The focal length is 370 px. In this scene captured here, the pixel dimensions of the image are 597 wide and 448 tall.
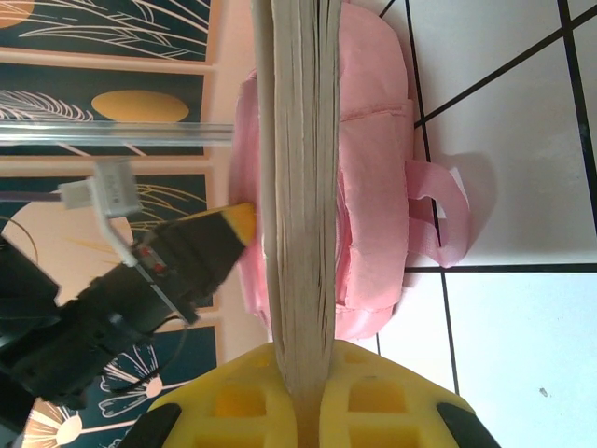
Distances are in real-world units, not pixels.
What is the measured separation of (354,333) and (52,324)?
0.221 meters

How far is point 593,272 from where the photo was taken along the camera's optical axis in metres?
0.149

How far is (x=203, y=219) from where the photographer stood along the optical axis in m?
0.279

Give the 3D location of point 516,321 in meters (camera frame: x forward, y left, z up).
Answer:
(0.186, -0.111, -0.048)

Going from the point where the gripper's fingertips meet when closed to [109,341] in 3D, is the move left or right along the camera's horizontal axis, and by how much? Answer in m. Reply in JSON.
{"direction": "left", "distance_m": 0.136}

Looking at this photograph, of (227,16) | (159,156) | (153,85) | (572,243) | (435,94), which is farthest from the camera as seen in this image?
(159,156)

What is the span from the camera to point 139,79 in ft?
2.060

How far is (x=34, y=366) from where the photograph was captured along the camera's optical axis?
24.4cm

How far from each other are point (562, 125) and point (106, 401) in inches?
34.74

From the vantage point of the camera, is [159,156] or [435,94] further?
[159,156]

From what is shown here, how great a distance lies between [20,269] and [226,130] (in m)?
0.675

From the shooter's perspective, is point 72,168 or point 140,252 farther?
point 72,168

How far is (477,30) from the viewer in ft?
0.653

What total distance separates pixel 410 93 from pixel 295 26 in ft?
0.739

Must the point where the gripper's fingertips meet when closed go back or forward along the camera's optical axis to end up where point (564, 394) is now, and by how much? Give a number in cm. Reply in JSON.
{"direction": "forward", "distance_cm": 7.1}

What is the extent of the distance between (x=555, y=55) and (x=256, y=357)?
17.7 centimetres

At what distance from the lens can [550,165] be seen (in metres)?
0.163

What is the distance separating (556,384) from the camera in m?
0.167

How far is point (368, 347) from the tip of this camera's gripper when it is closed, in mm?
273

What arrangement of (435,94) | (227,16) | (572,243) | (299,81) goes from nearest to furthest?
(299,81) < (572,243) < (435,94) < (227,16)

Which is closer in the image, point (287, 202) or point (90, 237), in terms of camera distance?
point (287, 202)

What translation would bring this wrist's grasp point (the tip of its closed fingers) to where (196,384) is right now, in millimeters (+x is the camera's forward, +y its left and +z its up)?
(-23, 22, 4)

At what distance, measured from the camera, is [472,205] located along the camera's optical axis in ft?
0.691

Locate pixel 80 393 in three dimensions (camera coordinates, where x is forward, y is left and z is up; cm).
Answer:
(26.4, 15.8, -12.0)

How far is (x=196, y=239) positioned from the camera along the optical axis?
0.274m

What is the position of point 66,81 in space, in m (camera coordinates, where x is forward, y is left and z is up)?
(0.608, 0.386, 0.244)

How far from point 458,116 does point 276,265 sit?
194 mm
